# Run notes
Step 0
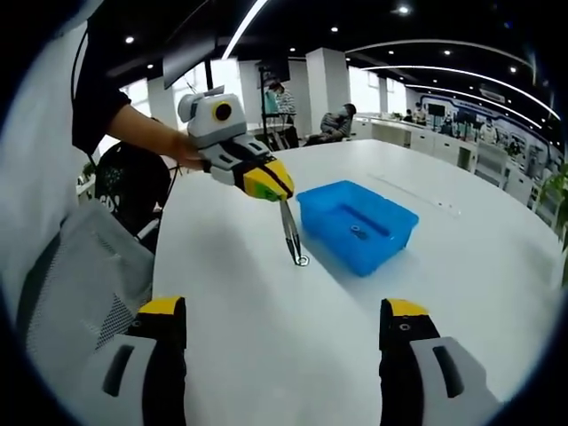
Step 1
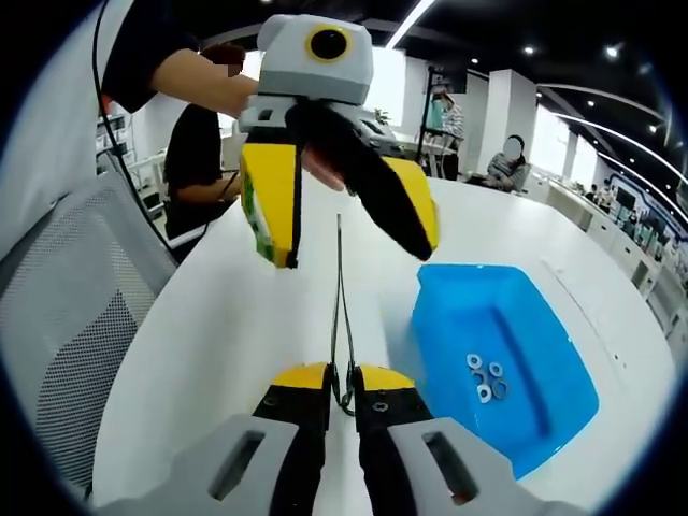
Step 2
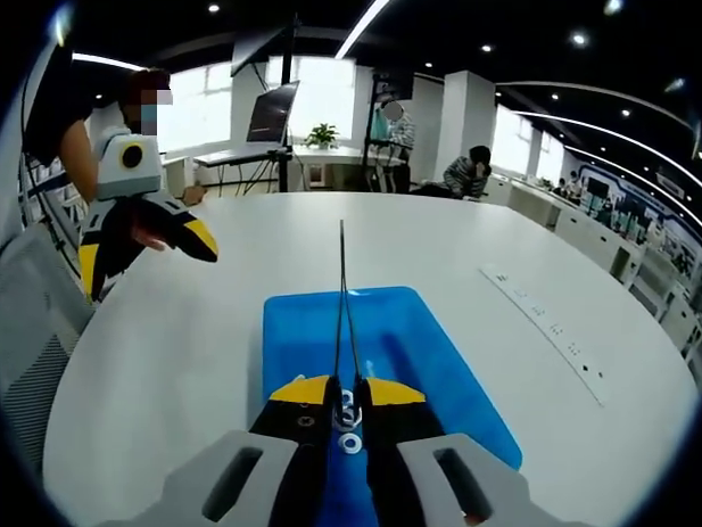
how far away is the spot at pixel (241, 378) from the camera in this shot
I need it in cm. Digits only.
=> 16.0
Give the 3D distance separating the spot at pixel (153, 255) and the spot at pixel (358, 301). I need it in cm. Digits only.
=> 36.0
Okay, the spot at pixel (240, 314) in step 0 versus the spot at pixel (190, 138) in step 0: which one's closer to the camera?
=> spot at pixel (240, 314) in step 0
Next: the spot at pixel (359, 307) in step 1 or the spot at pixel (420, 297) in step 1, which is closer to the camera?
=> spot at pixel (420, 297) in step 1
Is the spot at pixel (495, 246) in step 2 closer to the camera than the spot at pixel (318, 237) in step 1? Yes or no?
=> no
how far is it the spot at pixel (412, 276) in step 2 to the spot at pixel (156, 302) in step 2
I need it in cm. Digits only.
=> 33.2
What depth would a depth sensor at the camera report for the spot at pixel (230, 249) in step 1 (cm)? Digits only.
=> 26.8
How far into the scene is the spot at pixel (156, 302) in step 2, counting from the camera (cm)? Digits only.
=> 21.6
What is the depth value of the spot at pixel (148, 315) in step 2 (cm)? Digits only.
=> 19.5
